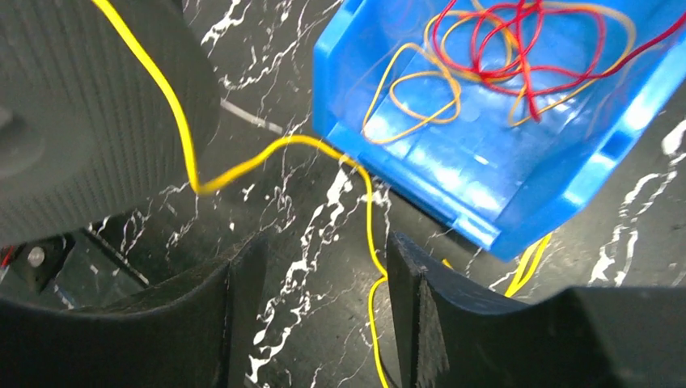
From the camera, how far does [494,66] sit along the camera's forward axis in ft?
0.863

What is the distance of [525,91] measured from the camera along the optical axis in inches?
10.10

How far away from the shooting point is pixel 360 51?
20.8 cm

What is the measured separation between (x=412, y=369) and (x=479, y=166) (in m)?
0.199

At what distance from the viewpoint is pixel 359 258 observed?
0.285 m

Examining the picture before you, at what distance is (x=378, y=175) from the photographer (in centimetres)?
24.9

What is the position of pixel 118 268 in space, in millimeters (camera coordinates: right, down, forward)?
(-226, 71, 349)

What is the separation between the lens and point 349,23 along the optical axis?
182mm

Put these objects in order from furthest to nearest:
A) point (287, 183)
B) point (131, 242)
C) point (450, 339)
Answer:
1. point (131, 242)
2. point (287, 183)
3. point (450, 339)

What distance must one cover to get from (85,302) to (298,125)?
28.8cm

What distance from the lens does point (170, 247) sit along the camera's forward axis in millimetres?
332

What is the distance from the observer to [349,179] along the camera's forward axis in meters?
0.291

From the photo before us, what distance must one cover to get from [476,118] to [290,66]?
16.6 cm

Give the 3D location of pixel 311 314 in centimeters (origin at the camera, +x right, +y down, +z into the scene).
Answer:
(-2.6, 9.7, 29.1)

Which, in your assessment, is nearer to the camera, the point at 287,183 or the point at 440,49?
the point at 440,49

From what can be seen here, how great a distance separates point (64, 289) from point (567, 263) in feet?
1.543

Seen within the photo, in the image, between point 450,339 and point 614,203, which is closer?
point 450,339

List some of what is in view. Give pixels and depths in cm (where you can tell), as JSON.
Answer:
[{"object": "yellow cable", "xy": [367, 214]}, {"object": "blue bin", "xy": [485, 189], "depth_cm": 26.1}]
